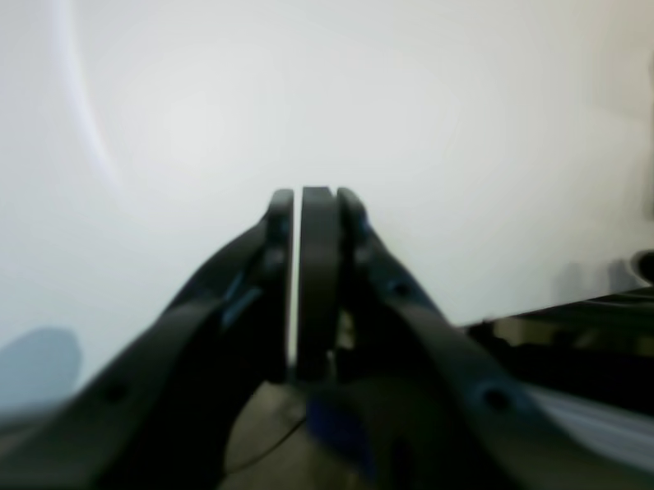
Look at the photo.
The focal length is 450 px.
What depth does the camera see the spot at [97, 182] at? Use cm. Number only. 23.1
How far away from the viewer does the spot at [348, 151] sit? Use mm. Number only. 310
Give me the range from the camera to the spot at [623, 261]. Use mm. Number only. 499
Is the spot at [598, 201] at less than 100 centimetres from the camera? Yes.
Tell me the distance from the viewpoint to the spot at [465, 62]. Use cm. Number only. 37.3
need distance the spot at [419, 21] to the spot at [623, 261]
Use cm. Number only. 35.3
